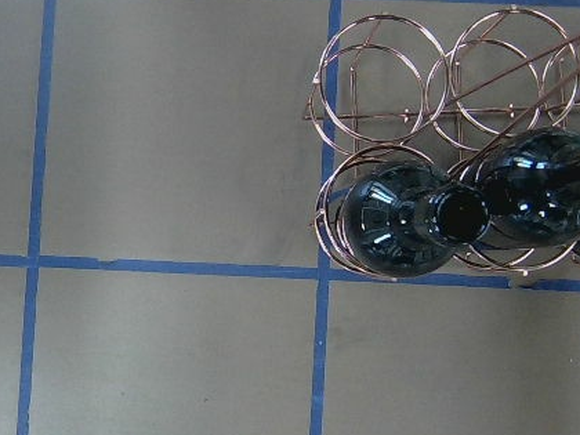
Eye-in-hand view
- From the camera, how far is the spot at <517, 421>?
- It's roughly 21.1 in from the lens.
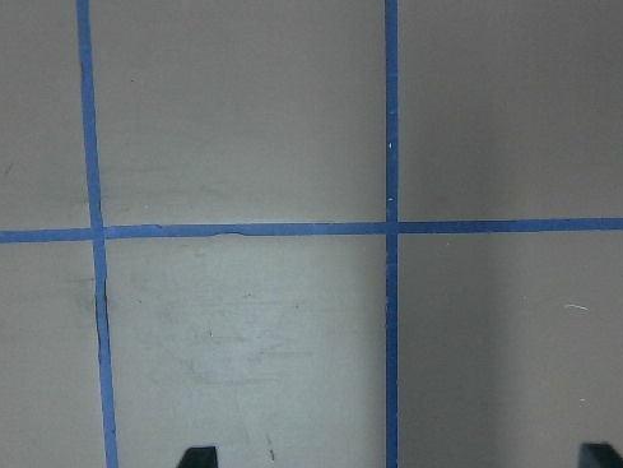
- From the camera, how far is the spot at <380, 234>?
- It's roughly 19.0 in from the lens.
